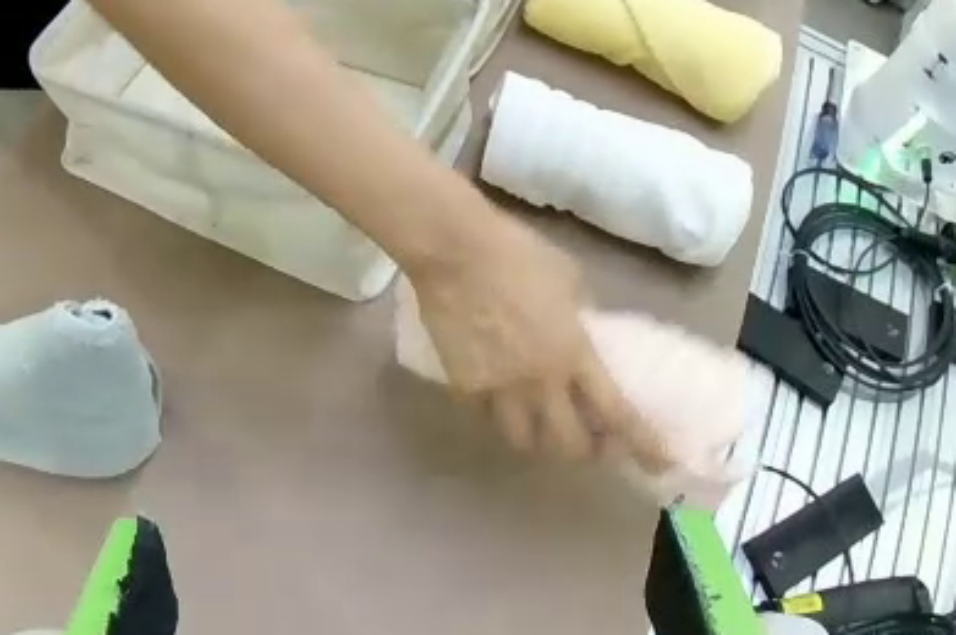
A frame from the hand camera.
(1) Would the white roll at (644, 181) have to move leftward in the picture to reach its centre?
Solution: Yes
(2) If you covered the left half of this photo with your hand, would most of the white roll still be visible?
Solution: Yes
